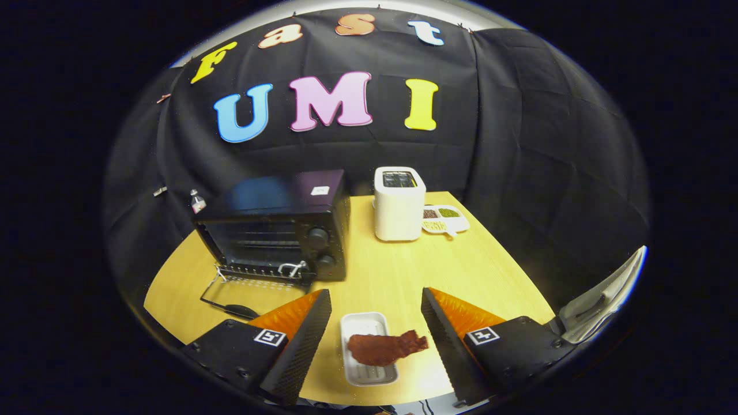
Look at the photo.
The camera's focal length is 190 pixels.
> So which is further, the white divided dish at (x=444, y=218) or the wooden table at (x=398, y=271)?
white divided dish
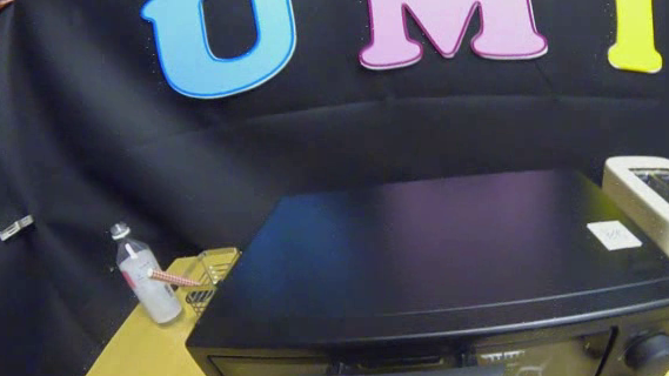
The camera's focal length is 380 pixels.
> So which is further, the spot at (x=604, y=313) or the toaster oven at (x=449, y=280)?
toaster oven at (x=449, y=280)
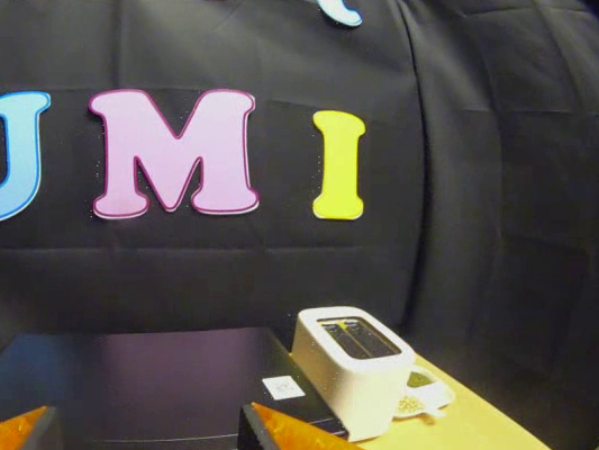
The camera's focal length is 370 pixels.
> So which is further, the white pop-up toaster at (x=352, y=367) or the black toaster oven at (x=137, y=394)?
white pop-up toaster
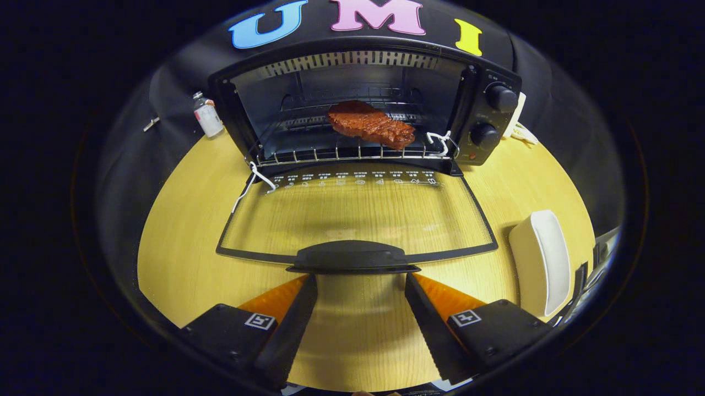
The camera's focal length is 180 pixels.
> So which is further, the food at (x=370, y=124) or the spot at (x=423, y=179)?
spot at (x=423, y=179)
